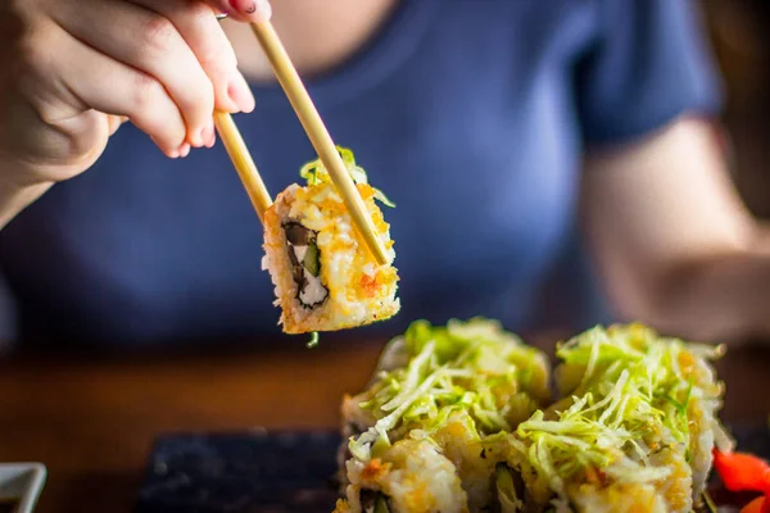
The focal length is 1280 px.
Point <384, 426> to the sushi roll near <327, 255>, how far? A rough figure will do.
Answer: 6 cm.
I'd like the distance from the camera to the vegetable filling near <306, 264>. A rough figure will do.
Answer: 38 cm.
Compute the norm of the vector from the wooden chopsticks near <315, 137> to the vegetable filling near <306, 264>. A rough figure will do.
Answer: 4 cm.
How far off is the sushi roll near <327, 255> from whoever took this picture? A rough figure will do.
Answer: 37 cm.
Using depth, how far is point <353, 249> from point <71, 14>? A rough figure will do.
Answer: 11 cm.
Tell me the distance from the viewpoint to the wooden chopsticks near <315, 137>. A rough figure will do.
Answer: 36 cm.
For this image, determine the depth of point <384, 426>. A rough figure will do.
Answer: 40 cm.
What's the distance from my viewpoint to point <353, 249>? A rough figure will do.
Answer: 37 cm.
